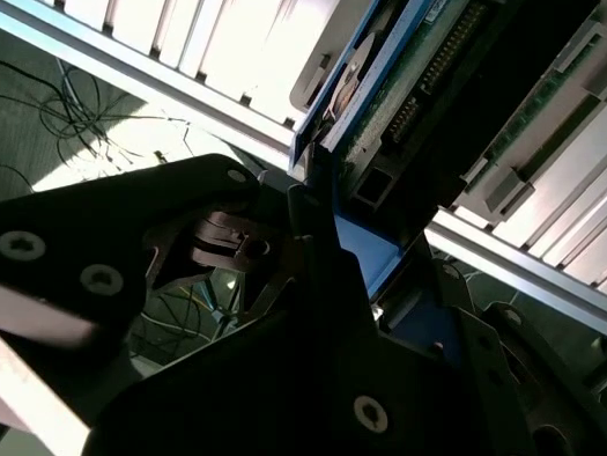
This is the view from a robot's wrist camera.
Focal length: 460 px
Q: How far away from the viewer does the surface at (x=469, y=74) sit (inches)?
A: The surface at (x=469, y=74) sits 4.6 in from the camera.
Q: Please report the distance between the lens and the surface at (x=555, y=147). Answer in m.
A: From where the picture was taken, the surface at (x=555, y=147) is about 0.347 m away.
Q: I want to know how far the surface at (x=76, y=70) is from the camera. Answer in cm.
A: The camera sees the surface at (x=76, y=70) at a depth of 126.3 cm.
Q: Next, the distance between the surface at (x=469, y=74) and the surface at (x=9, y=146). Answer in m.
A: Between the surface at (x=469, y=74) and the surface at (x=9, y=146), the distance is 1.615 m.
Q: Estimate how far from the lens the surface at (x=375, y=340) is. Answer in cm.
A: The estimated depth of the surface at (x=375, y=340) from the camera is 8.2 cm.
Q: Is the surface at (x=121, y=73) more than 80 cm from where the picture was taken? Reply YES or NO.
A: NO
